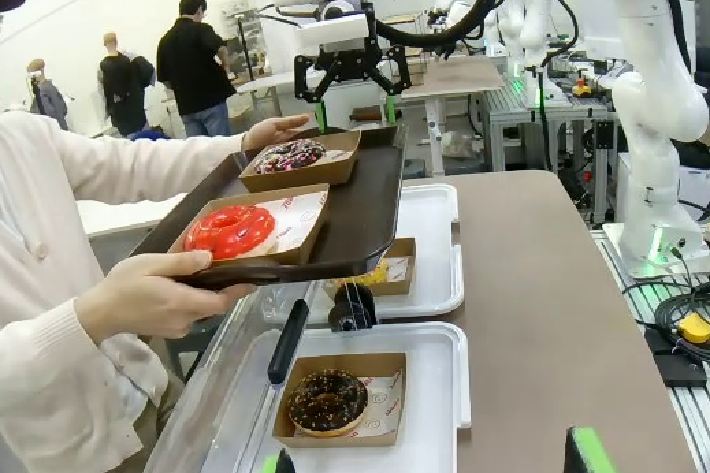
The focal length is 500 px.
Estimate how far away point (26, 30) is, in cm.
341.6
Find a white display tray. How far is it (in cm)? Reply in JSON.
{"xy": [430, 207], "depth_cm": 97.5}
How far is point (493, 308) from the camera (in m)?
0.700
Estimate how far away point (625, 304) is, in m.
0.661
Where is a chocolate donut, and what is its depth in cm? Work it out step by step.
Position in the image: (329, 402)
Endpoints: (287, 403), (367, 403)
Span in pixels = 367 - 287 = 80 px
Real span ≈ 9.4 cm
Depth = focal length · real span / span in pixels = 500 · 9.4 / 80 = 58.8 cm
